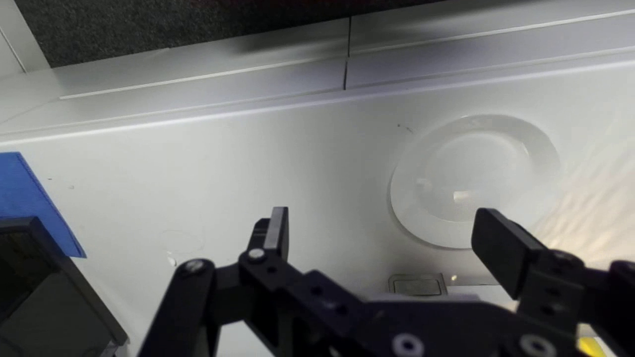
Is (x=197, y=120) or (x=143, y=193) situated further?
(x=143, y=193)

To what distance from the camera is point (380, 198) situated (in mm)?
445

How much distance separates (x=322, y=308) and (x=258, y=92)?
1.363 ft

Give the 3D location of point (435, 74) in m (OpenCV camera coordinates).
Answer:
(0.143, -0.120, 0.395)

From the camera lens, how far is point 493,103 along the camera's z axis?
36.4 cm

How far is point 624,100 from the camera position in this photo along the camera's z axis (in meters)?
0.347

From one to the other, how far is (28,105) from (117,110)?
0.966 feet

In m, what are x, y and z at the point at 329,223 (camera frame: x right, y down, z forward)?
(0.024, 0.064, 0.478)

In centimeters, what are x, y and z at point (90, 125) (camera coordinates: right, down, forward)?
(-30.4, -7.2, 46.5)

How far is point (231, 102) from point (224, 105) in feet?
0.033

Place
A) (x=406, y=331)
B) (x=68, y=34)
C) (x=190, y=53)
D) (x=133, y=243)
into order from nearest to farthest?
1. (x=406, y=331)
2. (x=133, y=243)
3. (x=190, y=53)
4. (x=68, y=34)

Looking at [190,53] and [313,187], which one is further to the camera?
[190,53]

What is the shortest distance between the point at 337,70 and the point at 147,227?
37.6 centimetres

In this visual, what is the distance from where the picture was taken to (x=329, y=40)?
74.0cm

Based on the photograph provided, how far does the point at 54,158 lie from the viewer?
47.5cm

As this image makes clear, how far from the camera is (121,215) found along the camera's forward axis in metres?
0.518

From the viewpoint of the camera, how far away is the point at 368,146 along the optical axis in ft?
1.337

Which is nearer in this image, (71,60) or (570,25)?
(570,25)

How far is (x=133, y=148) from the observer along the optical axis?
0.450 metres

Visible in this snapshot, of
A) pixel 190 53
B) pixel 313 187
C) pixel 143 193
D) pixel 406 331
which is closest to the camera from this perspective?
pixel 406 331

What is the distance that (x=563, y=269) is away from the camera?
0.355 feet

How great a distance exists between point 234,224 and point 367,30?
53.6cm

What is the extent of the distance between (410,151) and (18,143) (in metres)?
0.526
